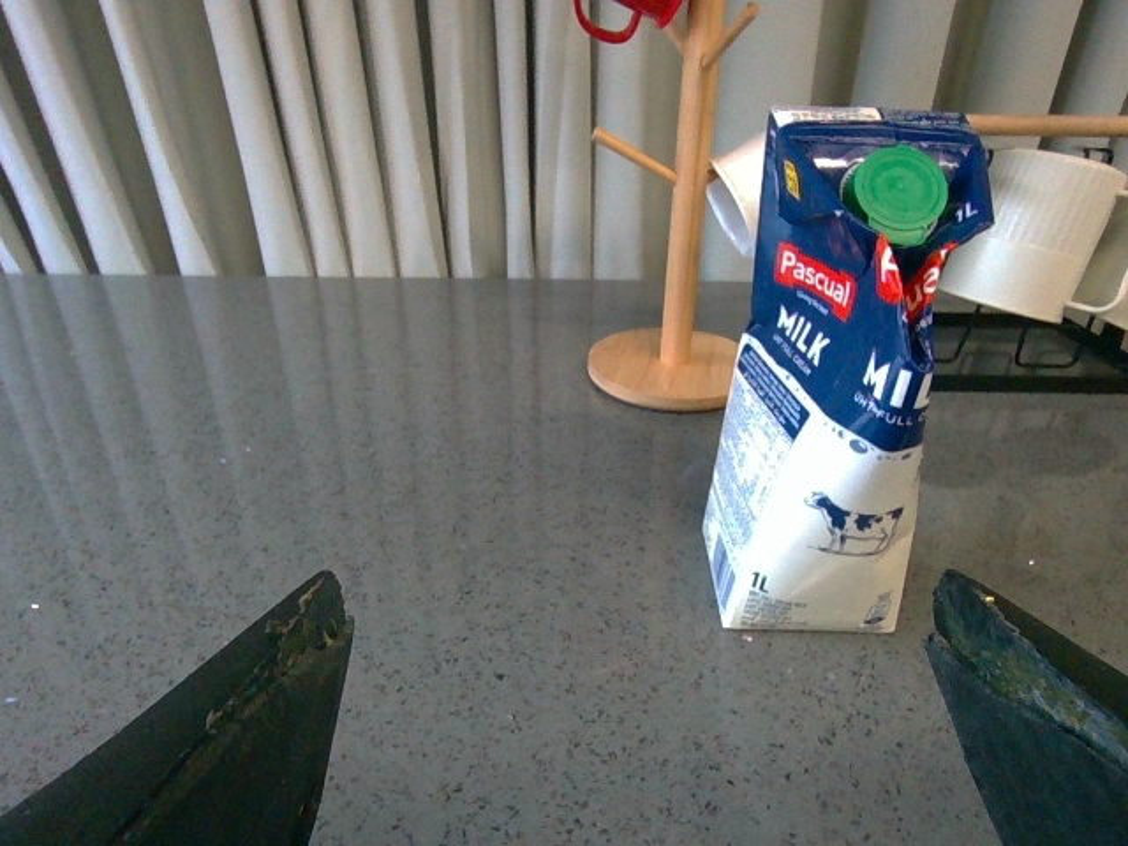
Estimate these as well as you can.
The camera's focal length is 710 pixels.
> hey which is further back, the green cap @ x=899, y=189 or the cup @ x=1051, y=198
cup
> How far should the jaws open to grab the green cap @ x=899, y=189 in inches? Just the number.
1.2
> I'm wondering how far the green cap @ x=899, y=189 is from the cup @ x=1051, y=198. Report lengths in inches. Just the number.
11.6
